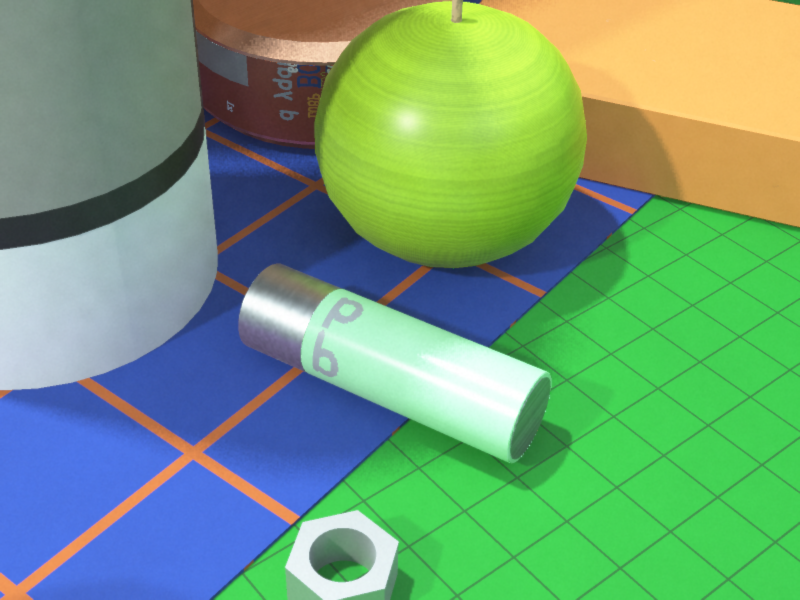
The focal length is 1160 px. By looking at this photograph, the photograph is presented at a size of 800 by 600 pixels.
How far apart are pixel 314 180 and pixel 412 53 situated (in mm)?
76

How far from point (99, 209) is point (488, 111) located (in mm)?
88

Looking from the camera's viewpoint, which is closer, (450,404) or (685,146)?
(450,404)

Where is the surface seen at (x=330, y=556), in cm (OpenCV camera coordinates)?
(-1.4, 5.1, 23.0)

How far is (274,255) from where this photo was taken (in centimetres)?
30.6

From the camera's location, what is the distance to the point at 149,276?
26.4 cm

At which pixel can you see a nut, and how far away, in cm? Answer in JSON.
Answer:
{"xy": [342, 546], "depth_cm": 22.9}

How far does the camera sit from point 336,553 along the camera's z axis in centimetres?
23.0

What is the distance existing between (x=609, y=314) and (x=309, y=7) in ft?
0.42

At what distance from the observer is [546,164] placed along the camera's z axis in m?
0.27

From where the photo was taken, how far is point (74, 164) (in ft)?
0.77

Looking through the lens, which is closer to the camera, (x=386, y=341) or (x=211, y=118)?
(x=386, y=341)

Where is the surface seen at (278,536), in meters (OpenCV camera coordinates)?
(-0.025, 0.048, 0.235)

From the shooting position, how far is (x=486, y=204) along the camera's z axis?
26.8 centimetres

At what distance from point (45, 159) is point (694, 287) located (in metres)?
0.17

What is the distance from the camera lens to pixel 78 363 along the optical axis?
265 mm

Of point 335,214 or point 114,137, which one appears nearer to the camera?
point 114,137

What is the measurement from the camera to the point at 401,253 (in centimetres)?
28.5
